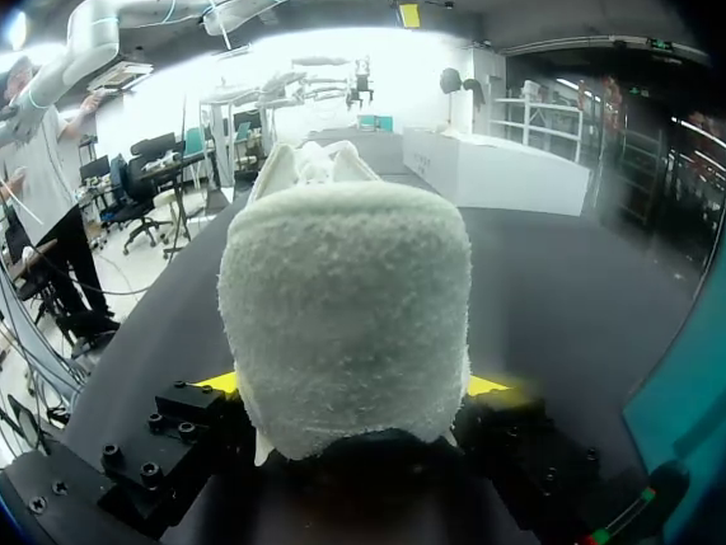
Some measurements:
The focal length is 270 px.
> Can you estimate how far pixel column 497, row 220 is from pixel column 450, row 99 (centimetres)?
472.8 cm
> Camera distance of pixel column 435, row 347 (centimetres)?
6.1 cm
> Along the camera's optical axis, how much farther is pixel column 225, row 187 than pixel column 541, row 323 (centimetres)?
166.2 cm
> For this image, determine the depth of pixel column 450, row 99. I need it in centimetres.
378.8 cm
